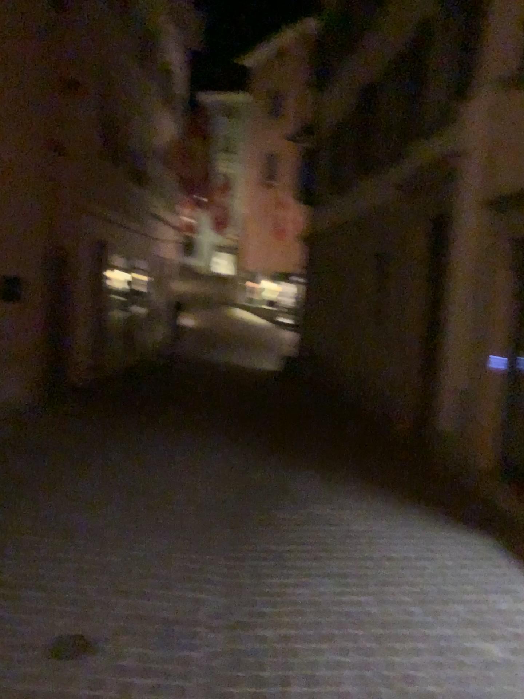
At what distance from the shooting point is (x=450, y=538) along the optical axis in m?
3.94

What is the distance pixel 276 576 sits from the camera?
133 inches

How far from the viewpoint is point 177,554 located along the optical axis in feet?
11.9

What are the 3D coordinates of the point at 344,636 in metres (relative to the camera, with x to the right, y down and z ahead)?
(0.40, 1.40, 2.79)

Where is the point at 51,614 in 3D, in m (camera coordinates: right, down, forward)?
(-1.02, 1.33, 2.86)

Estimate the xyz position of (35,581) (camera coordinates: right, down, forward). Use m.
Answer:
(-1.22, 1.29, 3.16)

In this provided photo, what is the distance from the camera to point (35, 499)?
14.2ft

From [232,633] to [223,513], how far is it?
5.12 ft

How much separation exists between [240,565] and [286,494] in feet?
4.35

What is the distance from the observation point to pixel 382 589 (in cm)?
322

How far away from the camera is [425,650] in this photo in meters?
2.69

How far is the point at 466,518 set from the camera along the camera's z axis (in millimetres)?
4297

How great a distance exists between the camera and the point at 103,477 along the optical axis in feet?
16.1

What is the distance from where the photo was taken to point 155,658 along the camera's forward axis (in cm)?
257
